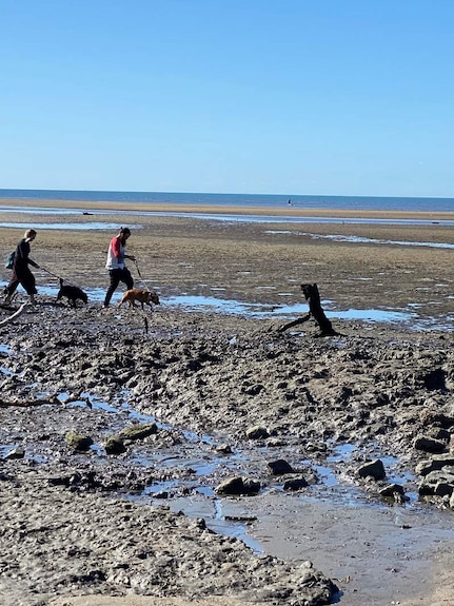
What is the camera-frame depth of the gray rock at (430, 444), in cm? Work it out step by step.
Opposite edges: (412, 442), (445, 448)
Physical size across the line of sight: about 29.9 cm
Apparent size = sqrt((445 - 412)^2 + (448 - 442)^2) = 34 px
Focal length: about 930 px
Distance = focal length * physical size / apparent size = 930 * 29.9 / 34 = 817.9 cm
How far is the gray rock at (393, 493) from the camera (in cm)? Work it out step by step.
Opposite edges: (380, 489), (408, 500)
Physical size across the line of sight: about 22.9 cm
Apparent size = sqrt((408 - 380)^2 + (500 - 489)^2) = 30 px
Distance = focal length * physical size / apparent size = 930 * 22.9 / 30 = 709.9 cm
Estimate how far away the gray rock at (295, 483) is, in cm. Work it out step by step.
Opposite edges: (282, 488), (308, 483)
Physical size across the line of sight: about 21.2 cm
Apparent size = sqrt((308 - 282)^2 + (488 - 483)^2) = 26 px
Distance = focal length * physical size / apparent size = 930 * 21.2 / 26 = 758.3 cm
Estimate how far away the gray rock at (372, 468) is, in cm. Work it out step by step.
Opposite edges: (354, 472), (386, 472)
Physical size across the line of sight: about 25.4 cm
Apparent size = 386 - 354 = 32 px
Distance = focal length * physical size / apparent size = 930 * 25.4 / 32 = 738.2 cm
